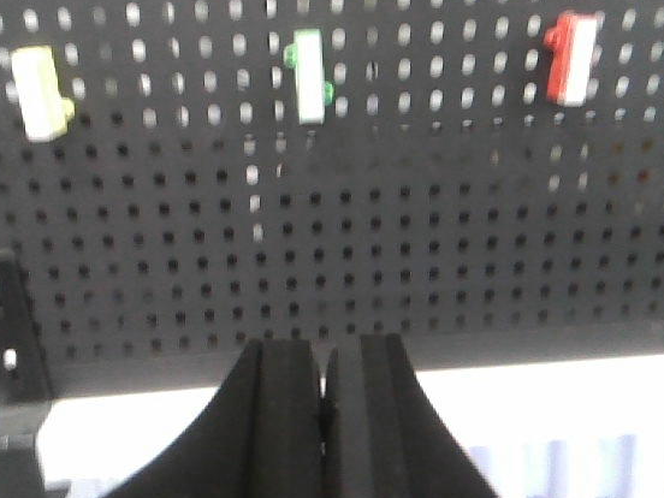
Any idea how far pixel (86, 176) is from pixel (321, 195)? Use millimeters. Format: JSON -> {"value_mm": 120}
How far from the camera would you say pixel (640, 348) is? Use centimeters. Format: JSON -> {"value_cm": 35.8}
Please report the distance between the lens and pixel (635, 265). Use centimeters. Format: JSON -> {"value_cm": 33.6}
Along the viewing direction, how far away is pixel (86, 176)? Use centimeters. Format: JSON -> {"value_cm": 29.8}
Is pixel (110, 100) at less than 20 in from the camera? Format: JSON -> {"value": true}
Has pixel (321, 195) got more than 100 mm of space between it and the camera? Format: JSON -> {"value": true}
